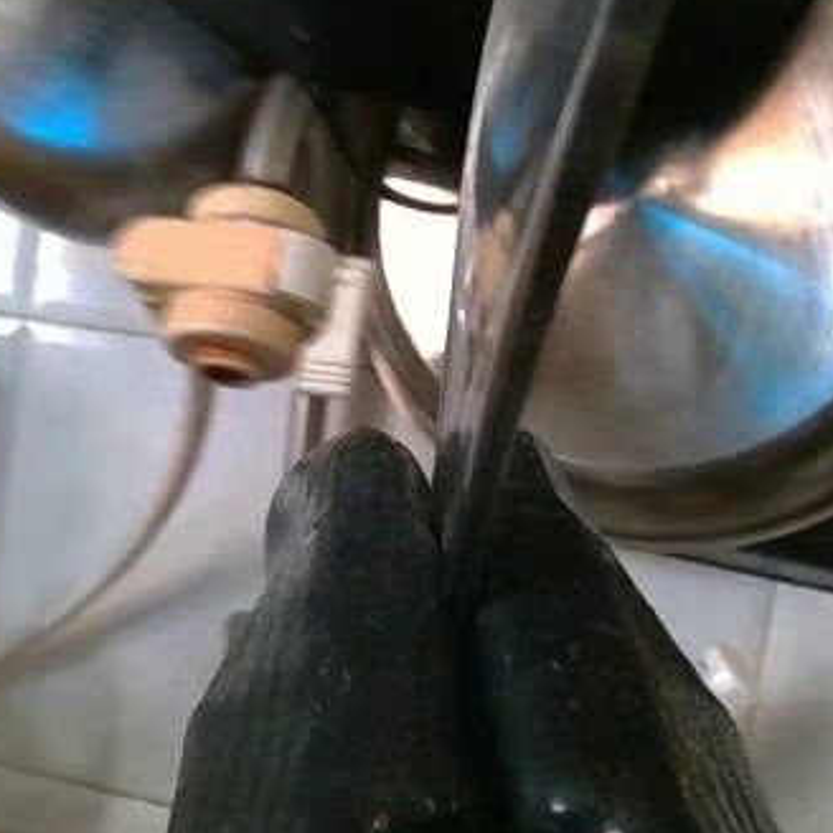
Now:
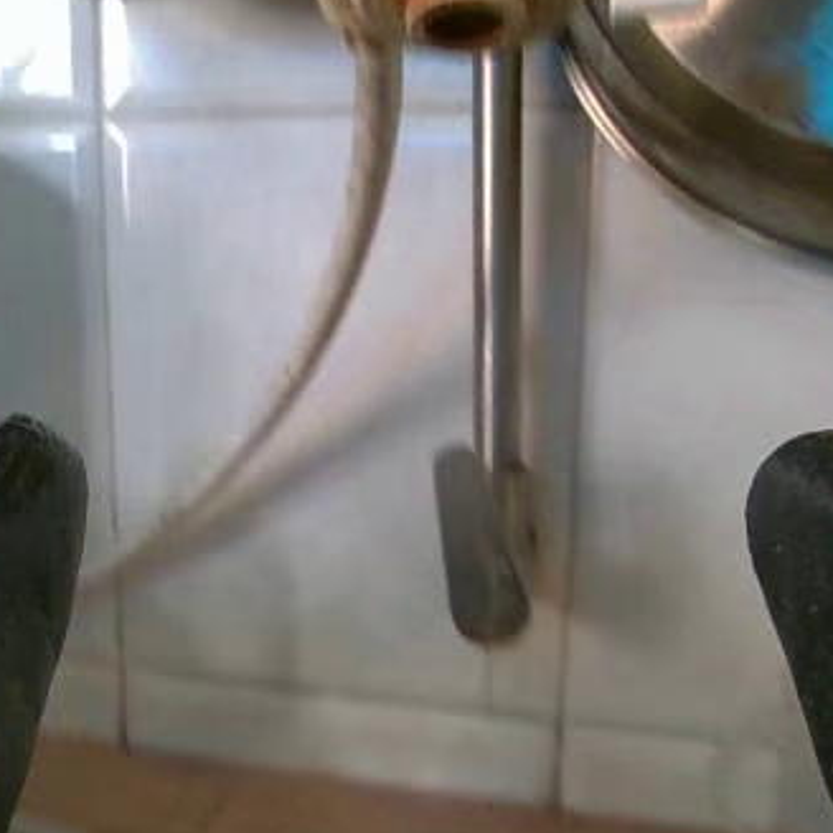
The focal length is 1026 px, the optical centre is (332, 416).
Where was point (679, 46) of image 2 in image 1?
[430, 355]
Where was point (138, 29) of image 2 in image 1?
[65, 258]
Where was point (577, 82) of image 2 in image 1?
[374, 353]
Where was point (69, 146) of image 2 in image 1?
[0, 331]
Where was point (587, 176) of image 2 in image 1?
[378, 423]
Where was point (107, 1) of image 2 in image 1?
[44, 235]
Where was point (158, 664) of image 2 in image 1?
[1, 756]
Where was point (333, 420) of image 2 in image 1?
[170, 576]
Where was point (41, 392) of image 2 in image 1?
out of view
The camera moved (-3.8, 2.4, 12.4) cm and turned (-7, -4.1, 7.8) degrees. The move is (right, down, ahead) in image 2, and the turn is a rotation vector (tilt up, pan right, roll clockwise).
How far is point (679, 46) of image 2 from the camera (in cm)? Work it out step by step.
Same point in image 1: (430, 355)
Lens distortion: small
With the camera's turn undone = (430, 355) rotated by (7, 4.1, -7.8) degrees = (489, 209)
Parallax in x = 489 − 679 = -190 px
Pixels from centre = 489 − 332 = 157 px
Depth = (focal length × move right − pixels from centre × move ahead) ÷ parallax = (1026 × (-3.8) − 157 × 12.4) ÷ (-190) = (-3898.8 − 1946.8) ÷ (-190) = -5845.6 ÷ (-190) = 30.8 cm
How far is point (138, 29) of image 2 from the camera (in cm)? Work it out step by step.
Same point in image 1: (65, 258)
Lens distortion: small
With the camera's turn undone = (65, 258) rotated by (7, 4.1, -7.8) degrees = (109, 164)
Parallax in y = 164 − 29 = 135 px
Pixels from centre = 164 − 416 = -252 px
Depth = (focal length × move down − pixels from centre × move ahead) ÷ parallax = (1026 × 2.4 − (-252) × 12.4) ÷ 135 = (2462.4 − (-3124.8)) ÷ 135 = 5587.2 ÷ 135 = 41.4 cm
